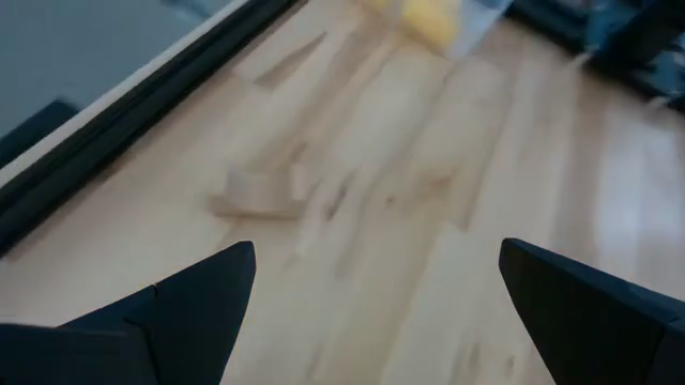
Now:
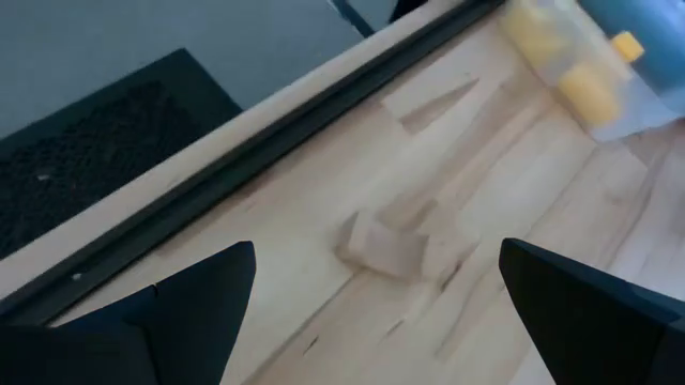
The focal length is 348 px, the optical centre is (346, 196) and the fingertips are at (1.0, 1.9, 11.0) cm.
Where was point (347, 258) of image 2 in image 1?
[225, 212]
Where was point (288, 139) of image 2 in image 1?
[129, 124]
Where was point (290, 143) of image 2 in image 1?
[134, 126]
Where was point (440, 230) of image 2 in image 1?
[316, 166]
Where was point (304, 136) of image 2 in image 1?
[149, 117]
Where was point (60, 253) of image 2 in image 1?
out of view
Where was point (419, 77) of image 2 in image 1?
[266, 43]
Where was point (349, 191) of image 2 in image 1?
[215, 153]
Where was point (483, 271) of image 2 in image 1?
[368, 192]
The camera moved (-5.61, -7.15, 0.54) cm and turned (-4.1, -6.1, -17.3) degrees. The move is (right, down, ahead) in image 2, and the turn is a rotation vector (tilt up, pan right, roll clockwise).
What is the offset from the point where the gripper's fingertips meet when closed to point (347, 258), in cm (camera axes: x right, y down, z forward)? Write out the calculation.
Match in image 1: (225, 212)
Lens distortion: small
With the camera's turn undone = (225, 212) rotated by (4.1, 6.1, 17.3) degrees = (269, 157)
Parallax in y = 157 - 258 = -101 px
Pixels from centre = 157 - 196 = -39 px
Depth = (focal length * move down - pixels from centre * move ahead) / parallax = (348 * (-7.15) - (-39) * 0.54) / (-101) = (-2488.2 - (-21.06)) / (-101) = -2467.14 / (-101) = 24.4 cm
Right of the camera = (x - centre x) * depth / focal length = (347 - 346) * 24.4 / 348 = 0.1 cm
Down from the camera = (y - centre y) * depth / focal length = (258 - 196) * 24.4 / 348 = 4.3 cm
From the fingertips = (right, down, depth) - fingertips = (0.1, 4.3, 24.4) - (1.0, 1.9, 11.0) = (-0.9, 2.4, 13.4) cm
If I closed now, would that point be between the fingertips? no
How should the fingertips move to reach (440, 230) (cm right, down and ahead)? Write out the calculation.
Match in image 1: (316, 166)
Lens distortion: small
With the camera's turn undone = (316, 166) rotated by (4.1, 6.1, 17.3) degrees = (367, 139)
Parallax in y = 139 - 230 = -91 px
Pixels from centre = 139 - 196 = -57 px
Depth = (focal length * move down - pixels from centre * move ahead) / parallax = (348 * (-7.15) - (-57) * 0.54) / (-91) = (-2488.2 - (-30.78)) / (-91) = -2457.42 / (-91) = 27.0 cm
Right of the camera = (x - centre x) * depth / focal length = (440 - 346) * 27.0 / 348 = 7.3 cm
Down from the camera = (y - centre y) * depth / focal length = (230 - 196) * 27.0 / 348 = 2.6 cm
From the fingertips = (right, down, depth) - fingertips = (7.3, 2.6, 27.0) - (1.0, 1.9, 11.0) = (6.3, 0.7, 16.0) cm
If I closed now, would that point be between the fingertips? no
